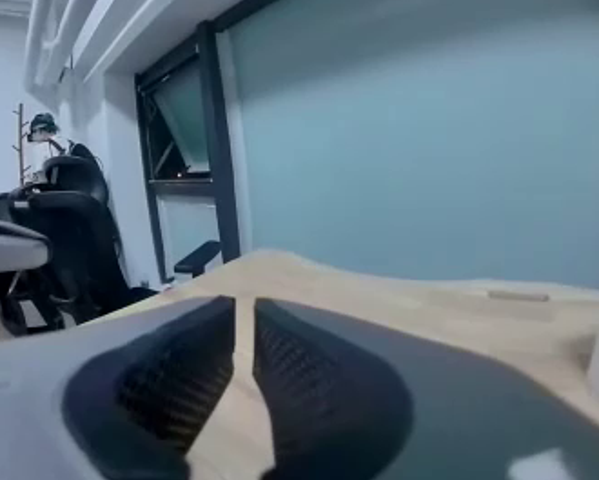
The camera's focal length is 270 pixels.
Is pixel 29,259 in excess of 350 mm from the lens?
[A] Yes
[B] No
B

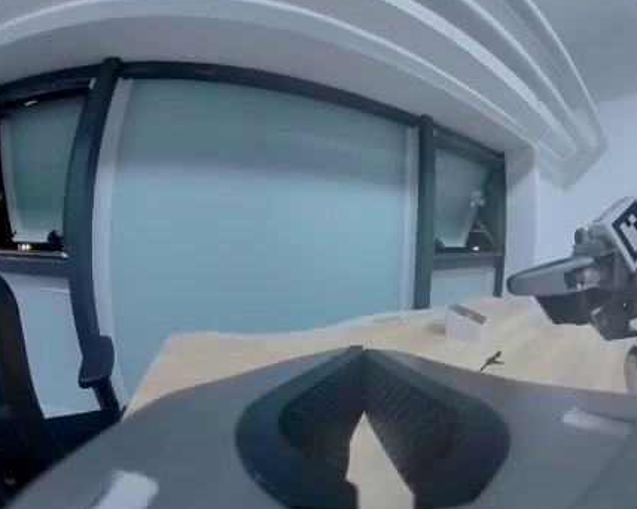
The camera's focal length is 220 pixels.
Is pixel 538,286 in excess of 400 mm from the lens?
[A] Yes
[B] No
B

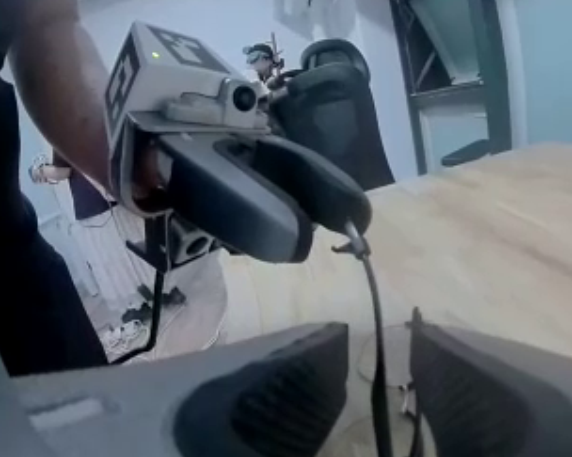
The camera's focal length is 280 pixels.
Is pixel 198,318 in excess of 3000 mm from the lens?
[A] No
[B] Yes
A

